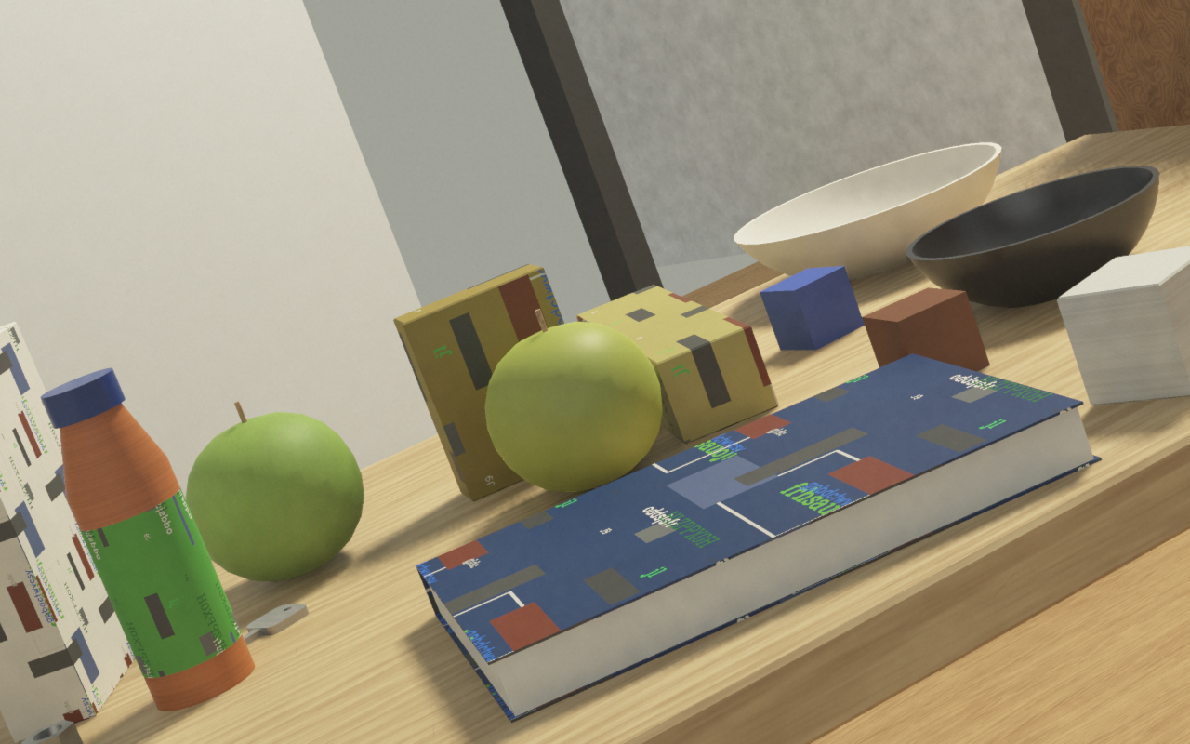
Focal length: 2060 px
As far as I can tell, the box near x=693, y=360 is 92.5 cm from the camera.
As far as I can tell, the key near x=275, y=621 is 87.7 cm from the camera.
As far as I can tell, the spot at x=61, y=700 is 84.9 cm from the camera.
As far as I can tell, the spot at x=793, y=401 is 93.6 cm from the camera.
As far as I can tell, the bottle near x=146, y=546 is 80.2 cm from the camera.
As far as I can tell, the block near x=812, y=309 is 101.4 cm from the camera.
